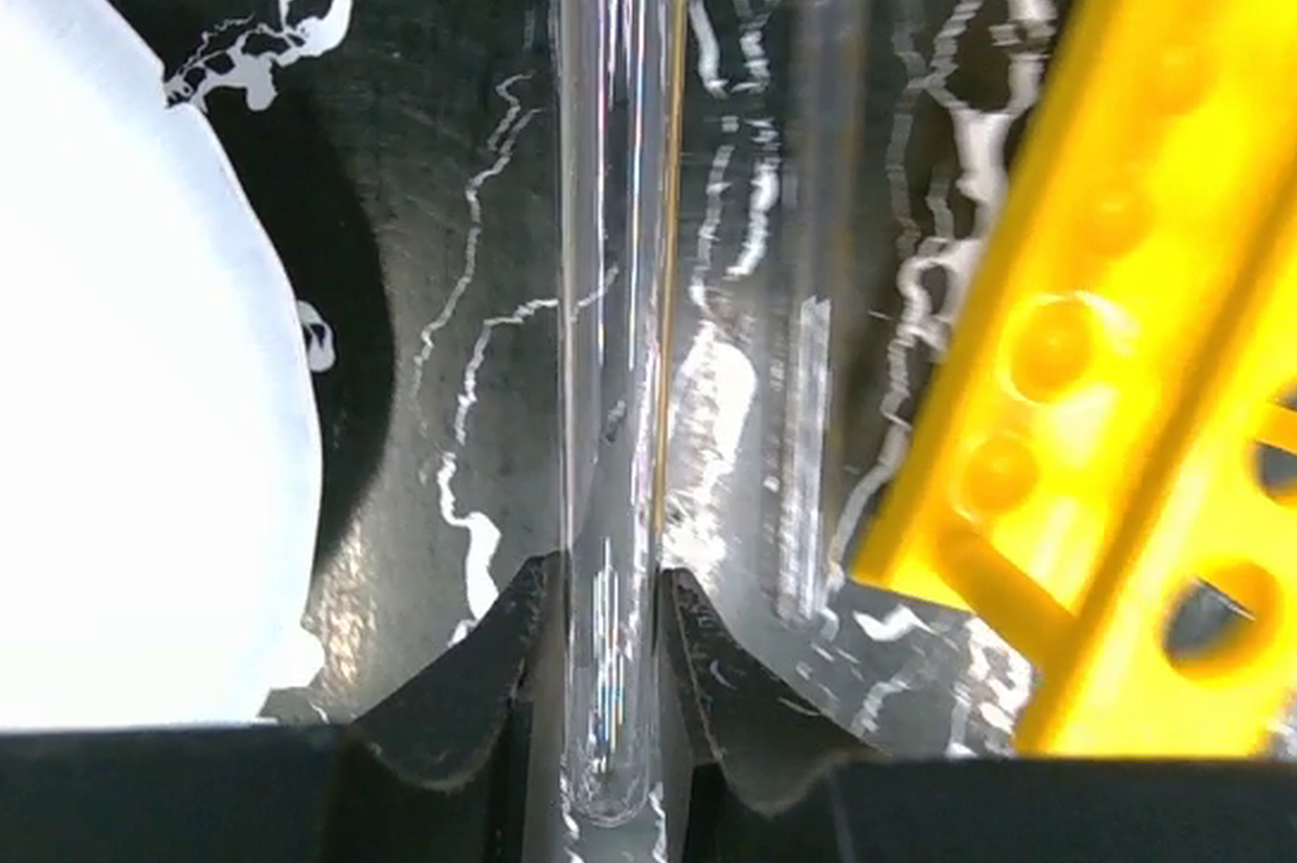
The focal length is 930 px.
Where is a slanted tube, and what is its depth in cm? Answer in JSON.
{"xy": [830, 10], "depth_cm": 20.2}
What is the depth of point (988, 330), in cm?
21.3
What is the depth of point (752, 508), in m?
0.235
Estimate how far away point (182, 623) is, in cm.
19.2
